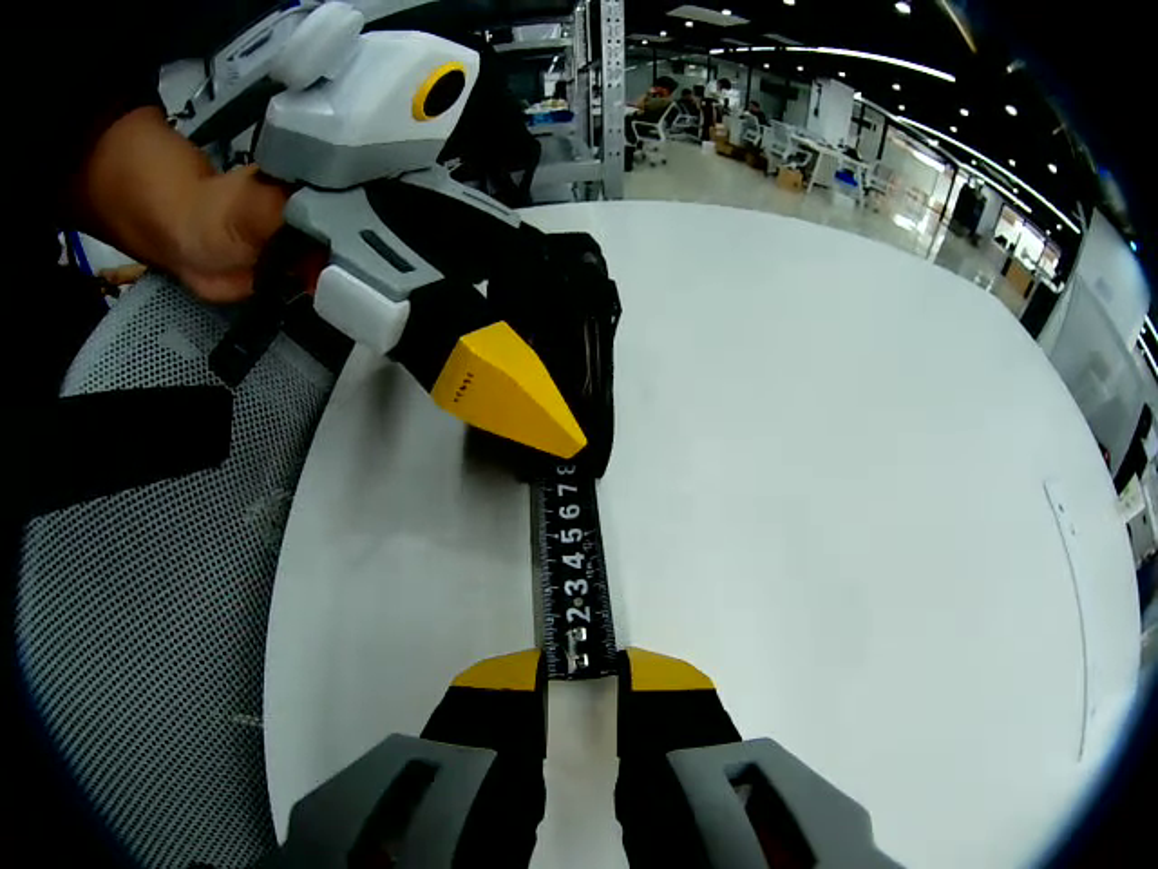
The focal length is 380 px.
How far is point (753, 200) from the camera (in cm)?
241.7
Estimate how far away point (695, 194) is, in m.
2.398
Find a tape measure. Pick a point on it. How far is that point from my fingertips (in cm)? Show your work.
Where the fingertips would meet: pixel (594, 635), depth: about 12.5 cm
Tape measure: pixel (572, 592), depth: about 11.8 cm
Forward = object depth - fingertip depth = 11.8 - 12.5 = -0.7 cm
Right of the fingertips: about -0.7 cm
Down from the fingertips: about -1.9 cm
Total distance = sqrt(forward^2 + right^2 + down^2) = sqrt((-0.7)^2 + (-0.7)^2 + (-1.9)^2) = 2.1 cm
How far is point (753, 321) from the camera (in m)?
0.230
